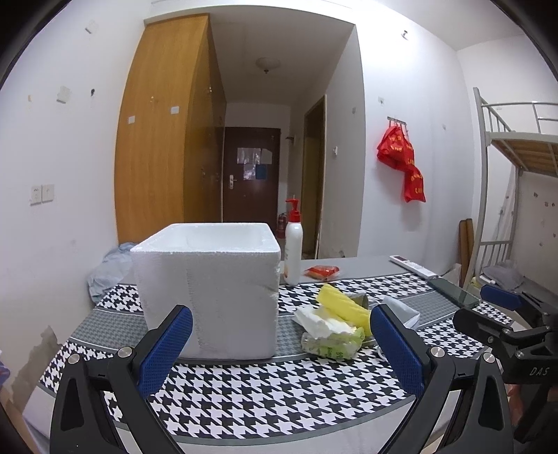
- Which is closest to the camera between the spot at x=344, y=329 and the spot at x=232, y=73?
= spot at x=344, y=329
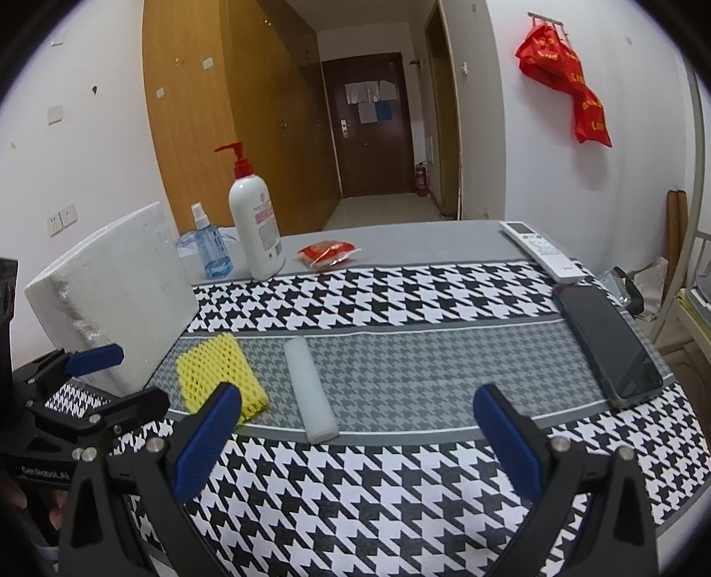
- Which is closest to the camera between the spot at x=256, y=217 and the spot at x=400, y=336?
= spot at x=400, y=336
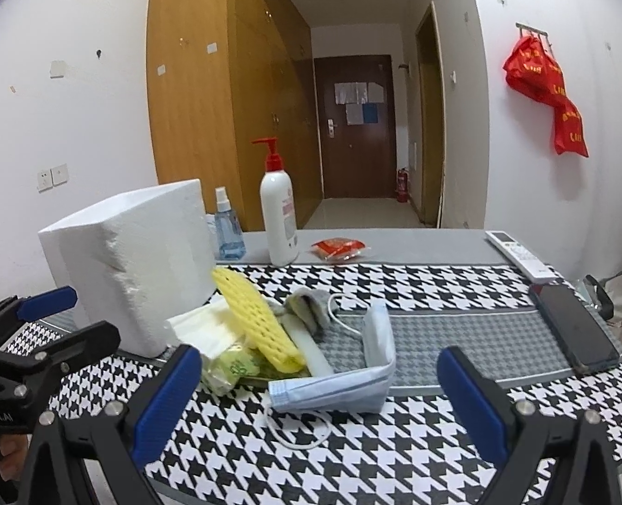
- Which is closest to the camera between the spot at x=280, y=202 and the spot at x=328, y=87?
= spot at x=280, y=202
